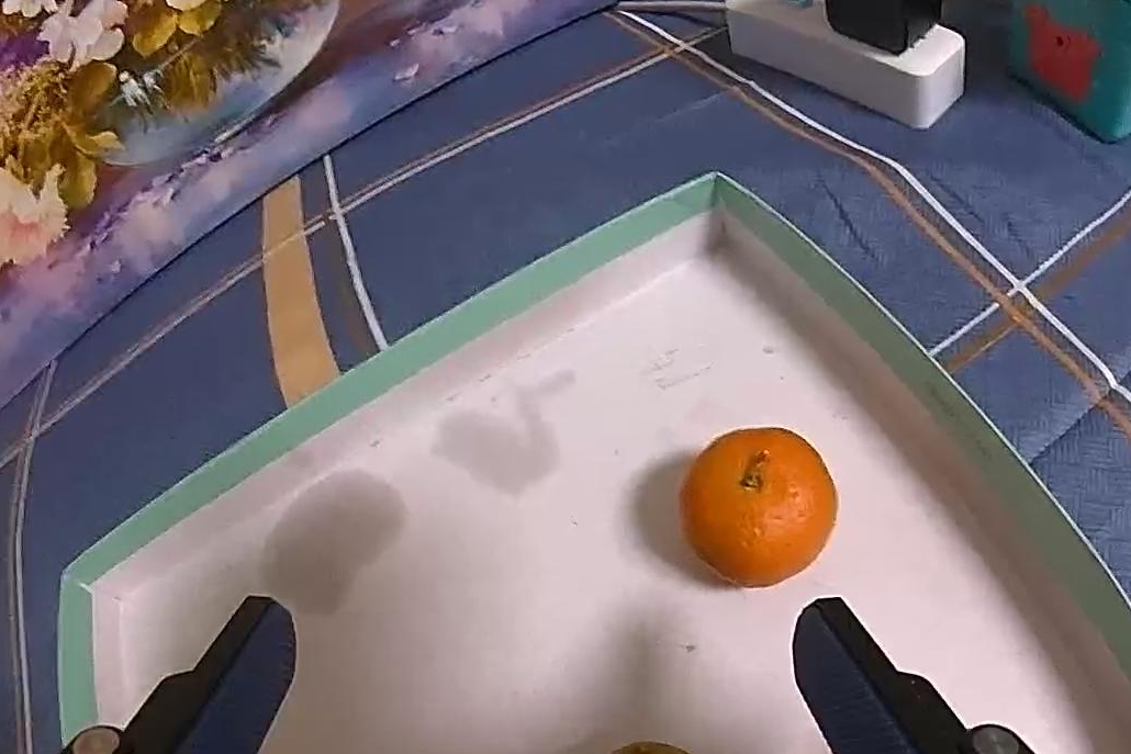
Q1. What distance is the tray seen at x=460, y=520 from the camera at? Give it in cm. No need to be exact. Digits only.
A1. 21

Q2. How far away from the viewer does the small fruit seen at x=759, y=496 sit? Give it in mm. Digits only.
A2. 148

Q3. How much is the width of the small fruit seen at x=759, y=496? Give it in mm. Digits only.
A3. 37

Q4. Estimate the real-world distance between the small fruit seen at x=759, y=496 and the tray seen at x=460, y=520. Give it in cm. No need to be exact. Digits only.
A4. 10

